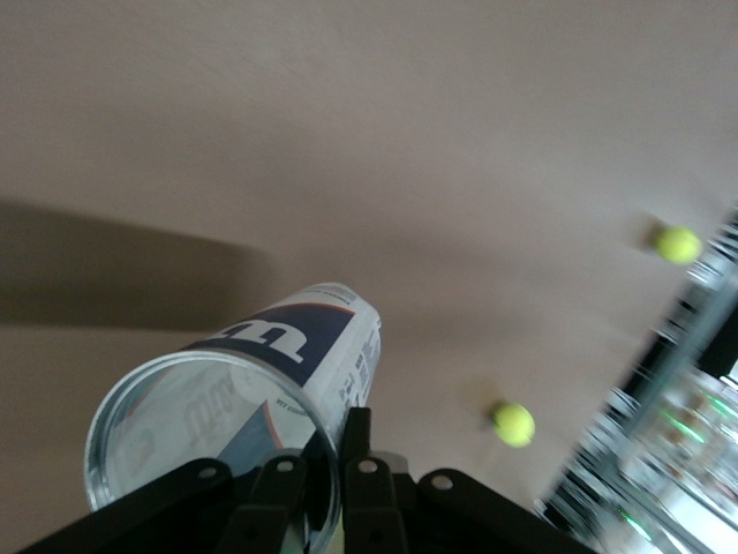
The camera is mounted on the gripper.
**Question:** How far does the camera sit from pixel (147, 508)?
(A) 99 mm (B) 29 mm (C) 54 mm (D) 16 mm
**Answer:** (A) 99 mm

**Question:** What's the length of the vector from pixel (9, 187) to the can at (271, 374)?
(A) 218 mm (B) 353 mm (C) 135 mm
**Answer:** (A) 218 mm

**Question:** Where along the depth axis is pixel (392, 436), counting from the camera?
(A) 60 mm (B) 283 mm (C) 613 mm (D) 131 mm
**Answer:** (C) 613 mm

